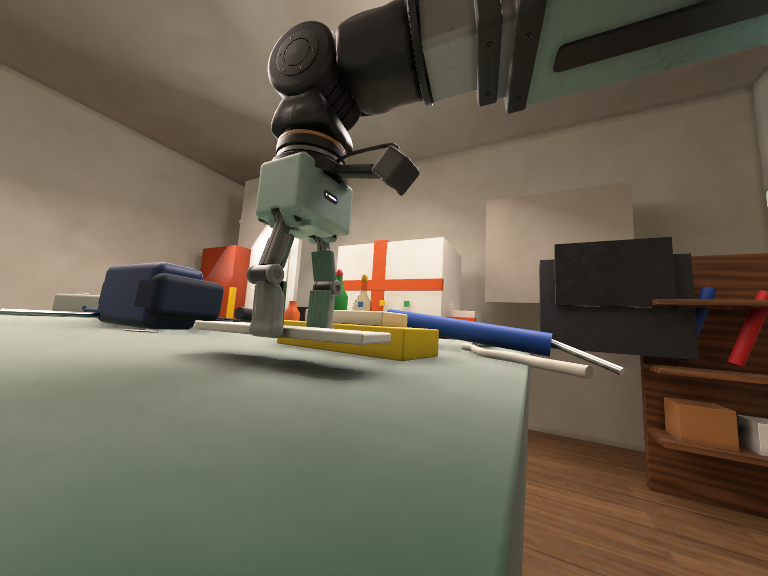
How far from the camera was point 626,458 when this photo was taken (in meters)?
1.97

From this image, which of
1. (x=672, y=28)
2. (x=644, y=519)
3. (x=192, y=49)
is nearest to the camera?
(x=672, y=28)

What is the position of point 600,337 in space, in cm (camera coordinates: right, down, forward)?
(123.3, 28.2, 163.6)

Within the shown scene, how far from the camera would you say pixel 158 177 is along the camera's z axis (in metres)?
3.25

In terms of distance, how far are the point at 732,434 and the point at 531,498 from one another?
0.97 meters

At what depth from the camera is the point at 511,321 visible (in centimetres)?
262.2

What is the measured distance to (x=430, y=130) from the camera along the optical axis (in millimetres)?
2782

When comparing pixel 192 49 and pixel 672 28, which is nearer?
pixel 672 28

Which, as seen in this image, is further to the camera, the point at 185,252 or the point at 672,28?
the point at 185,252

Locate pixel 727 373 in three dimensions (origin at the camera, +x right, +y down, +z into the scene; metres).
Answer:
(1.652, 0.411, 1.382)

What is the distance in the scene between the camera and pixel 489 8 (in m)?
0.19

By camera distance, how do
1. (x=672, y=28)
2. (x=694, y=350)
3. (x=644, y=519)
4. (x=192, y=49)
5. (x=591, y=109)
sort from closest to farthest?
(x=672, y=28) < (x=644, y=519) < (x=694, y=350) < (x=192, y=49) < (x=591, y=109)

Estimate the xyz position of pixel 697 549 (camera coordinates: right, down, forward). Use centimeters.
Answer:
(125.0, 104.2, 114.5)

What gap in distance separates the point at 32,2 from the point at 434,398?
3357 mm

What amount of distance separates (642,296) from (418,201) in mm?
2198

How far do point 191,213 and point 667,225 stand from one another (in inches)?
188.73

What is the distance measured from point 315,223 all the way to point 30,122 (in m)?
3.89

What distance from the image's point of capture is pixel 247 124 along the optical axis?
2.85 metres

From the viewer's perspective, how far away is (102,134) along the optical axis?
2.83m

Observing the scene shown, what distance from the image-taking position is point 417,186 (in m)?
3.25

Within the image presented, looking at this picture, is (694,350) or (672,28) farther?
(694,350)

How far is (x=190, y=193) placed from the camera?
3559 mm

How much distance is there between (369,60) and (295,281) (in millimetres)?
2932
